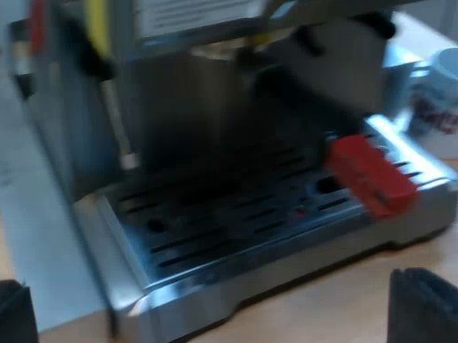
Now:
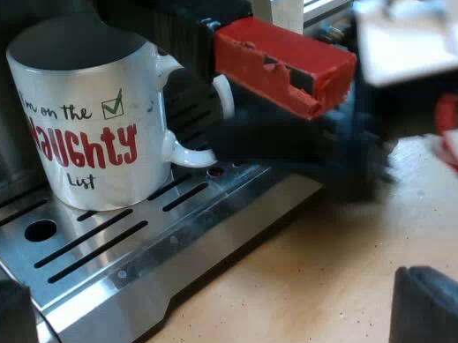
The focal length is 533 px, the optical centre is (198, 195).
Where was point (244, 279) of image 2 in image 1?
[301, 301]
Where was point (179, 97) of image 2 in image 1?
[282, 139]
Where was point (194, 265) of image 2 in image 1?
[263, 282]
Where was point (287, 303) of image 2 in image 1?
[328, 331]
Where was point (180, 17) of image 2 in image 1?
[309, 125]
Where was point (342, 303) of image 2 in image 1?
out of view
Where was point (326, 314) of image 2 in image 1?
out of view
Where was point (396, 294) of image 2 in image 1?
on the gripper
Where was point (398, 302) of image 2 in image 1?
on the gripper
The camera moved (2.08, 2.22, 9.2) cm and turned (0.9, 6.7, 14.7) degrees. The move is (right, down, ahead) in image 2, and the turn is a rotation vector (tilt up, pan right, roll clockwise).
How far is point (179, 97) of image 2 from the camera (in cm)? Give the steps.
In image 1: (282, 139)
Lens distortion: small
Corrected for the turn = (282, 139) rotated by (-0.9, -6.7, -14.7) degrees = (204, 137)
Shift in y = 137 − 97 = 40 px
Pixels from centre = 137 − 195 = -58 px
Depth = (focal length × move down − pixels from centre × move ahead) ÷ shift = (533 × 2.22 − (-58) × 9.2) ÷ 40 = (1183.26 − (-533.6)) ÷ 40 = 1716.86 ÷ 40 = 42.9 cm
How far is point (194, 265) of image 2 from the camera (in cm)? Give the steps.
In image 1: (263, 282)
Lens distortion: small
Corrected for the turn = (263, 282) rotated by (-0.9, -6.7, -14.7) degrees = (222, 278)
Shift in x = 222 − 194 = 28 px
Pixels from centre = 222 − 198 = 24 px
Depth = (focal length × move right − pixels from centre × move ahead) ÷ shift = (533 × 2.08 − 24 × 9.2) ÷ 28 = (1108.64 − 220.8) ÷ 28 = 887.84 ÷ 28 = 31.7 cm
